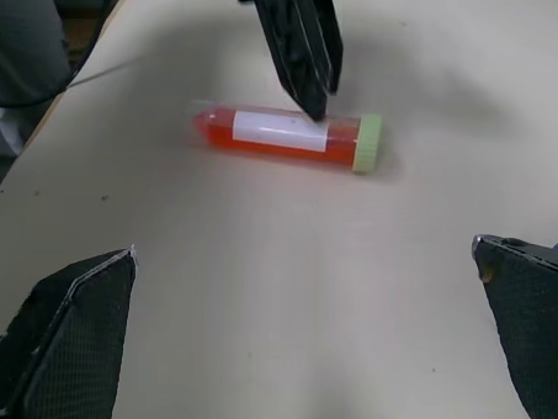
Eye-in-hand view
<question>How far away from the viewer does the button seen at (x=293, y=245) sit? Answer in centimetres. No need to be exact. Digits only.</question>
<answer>Not found</answer>
<question>Locate a tube with one point.</question>
<answer>(x=281, y=132)</answer>
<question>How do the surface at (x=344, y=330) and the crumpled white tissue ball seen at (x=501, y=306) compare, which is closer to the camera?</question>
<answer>Not in view</answer>
